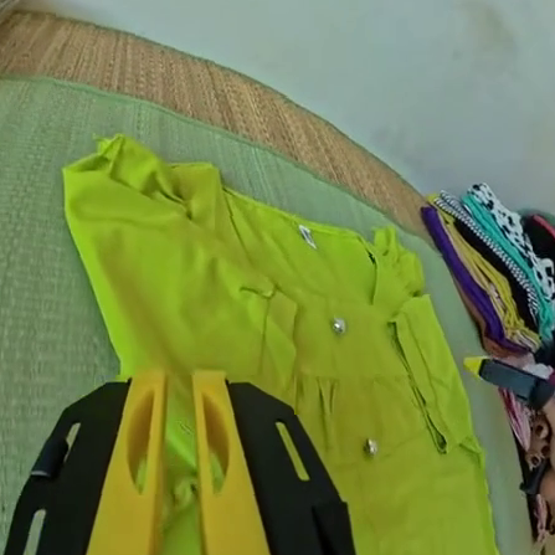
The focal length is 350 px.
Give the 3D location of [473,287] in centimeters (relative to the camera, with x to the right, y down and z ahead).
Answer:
(44.1, -0.4, 75.4)

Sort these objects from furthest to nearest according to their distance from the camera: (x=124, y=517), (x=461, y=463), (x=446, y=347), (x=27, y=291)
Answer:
(x=446, y=347), (x=461, y=463), (x=27, y=291), (x=124, y=517)

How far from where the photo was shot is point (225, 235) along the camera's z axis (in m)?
0.33

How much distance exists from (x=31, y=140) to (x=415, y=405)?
49.8cm

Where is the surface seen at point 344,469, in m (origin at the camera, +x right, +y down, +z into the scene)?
(0.067, 0.162, 0.278)

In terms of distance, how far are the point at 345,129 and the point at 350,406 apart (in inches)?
26.88

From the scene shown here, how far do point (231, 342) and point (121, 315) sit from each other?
8.9 centimetres

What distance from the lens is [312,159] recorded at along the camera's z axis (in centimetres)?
59.7

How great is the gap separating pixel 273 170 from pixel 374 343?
0.26m

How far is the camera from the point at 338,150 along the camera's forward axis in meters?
0.71

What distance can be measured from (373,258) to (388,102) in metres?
0.50

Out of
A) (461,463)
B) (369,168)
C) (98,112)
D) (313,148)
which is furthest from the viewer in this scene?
(369,168)

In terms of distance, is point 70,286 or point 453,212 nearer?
point 70,286

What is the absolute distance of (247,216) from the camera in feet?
1.23

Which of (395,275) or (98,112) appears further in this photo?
(395,275)

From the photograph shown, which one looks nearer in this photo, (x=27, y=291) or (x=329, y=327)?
(x=27, y=291)

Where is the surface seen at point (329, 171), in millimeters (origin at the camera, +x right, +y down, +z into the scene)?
(93, -182, 613)

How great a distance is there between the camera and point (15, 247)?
7.91 inches

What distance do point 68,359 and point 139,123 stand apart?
0.29 meters

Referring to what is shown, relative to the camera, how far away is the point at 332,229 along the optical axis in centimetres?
45.7

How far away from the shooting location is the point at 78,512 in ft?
0.17

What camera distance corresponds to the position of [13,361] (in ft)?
0.52

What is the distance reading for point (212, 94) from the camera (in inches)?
20.57
